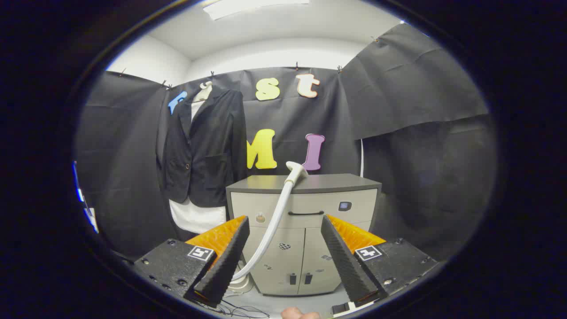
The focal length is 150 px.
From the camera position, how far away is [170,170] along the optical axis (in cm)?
58.8

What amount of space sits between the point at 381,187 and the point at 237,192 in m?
0.507

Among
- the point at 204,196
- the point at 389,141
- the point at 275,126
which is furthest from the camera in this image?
the point at 275,126

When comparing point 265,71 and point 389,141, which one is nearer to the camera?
point 389,141

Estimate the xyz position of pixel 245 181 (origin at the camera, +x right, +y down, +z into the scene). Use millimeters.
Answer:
(-189, 82, 625)

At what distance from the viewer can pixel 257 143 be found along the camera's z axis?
1.028 meters

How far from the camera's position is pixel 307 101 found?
3.407 feet

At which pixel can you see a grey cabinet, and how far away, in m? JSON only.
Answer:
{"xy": [305, 208], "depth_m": 0.455}

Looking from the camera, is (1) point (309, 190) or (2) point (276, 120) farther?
(2) point (276, 120)

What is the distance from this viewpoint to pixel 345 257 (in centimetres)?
7.1

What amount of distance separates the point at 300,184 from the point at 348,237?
1.398ft

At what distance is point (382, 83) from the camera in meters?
0.600

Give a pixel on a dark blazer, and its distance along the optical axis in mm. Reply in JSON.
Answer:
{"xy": [204, 146], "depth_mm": 586}

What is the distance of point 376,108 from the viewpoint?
723 millimetres

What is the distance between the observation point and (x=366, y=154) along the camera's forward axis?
39.00 inches

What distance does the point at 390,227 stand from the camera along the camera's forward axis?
27.27 inches

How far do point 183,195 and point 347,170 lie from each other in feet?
3.639

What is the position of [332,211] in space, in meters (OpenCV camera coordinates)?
(0.152, 0.176, 0.449)

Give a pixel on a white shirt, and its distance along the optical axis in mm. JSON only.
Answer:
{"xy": [196, 217], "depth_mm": 576}

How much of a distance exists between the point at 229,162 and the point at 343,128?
0.893 m
